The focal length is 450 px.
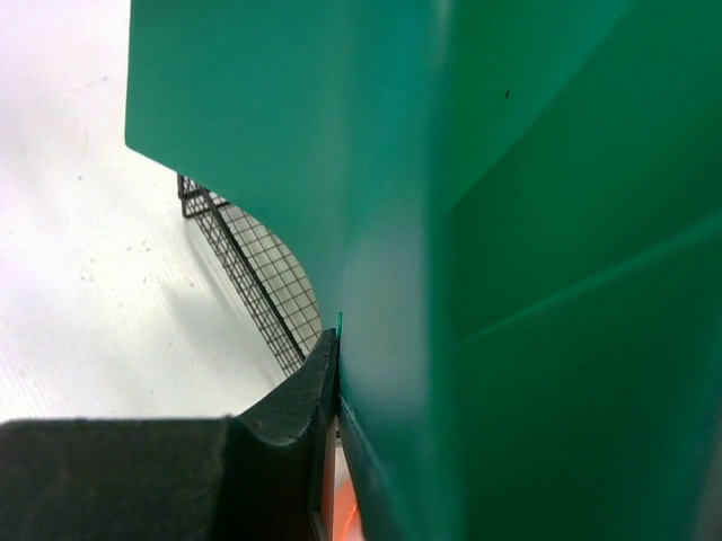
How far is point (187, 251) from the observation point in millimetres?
419

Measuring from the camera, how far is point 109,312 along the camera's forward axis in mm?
378

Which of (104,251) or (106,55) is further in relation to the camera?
(106,55)

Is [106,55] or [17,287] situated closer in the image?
[17,287]

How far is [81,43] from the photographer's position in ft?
1.511

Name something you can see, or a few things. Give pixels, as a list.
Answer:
- folder [508, 225]

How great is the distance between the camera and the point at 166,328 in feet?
1.274

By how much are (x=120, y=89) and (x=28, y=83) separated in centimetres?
7.8

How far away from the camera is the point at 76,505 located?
0.030m

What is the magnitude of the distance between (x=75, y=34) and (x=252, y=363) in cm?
39.5

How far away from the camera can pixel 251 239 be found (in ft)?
1.453

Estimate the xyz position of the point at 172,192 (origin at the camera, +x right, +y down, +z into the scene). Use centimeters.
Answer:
(-19.1, -8.0, 43.3)

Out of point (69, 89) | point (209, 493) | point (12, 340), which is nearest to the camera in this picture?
point (209, 493)

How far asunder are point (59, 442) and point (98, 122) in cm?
49.6

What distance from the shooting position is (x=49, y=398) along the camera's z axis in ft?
1.120

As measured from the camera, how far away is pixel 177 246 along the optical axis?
41.7 centimetres

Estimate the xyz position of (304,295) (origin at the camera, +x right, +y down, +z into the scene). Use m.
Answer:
(-0.062, 0.022, 0.439)
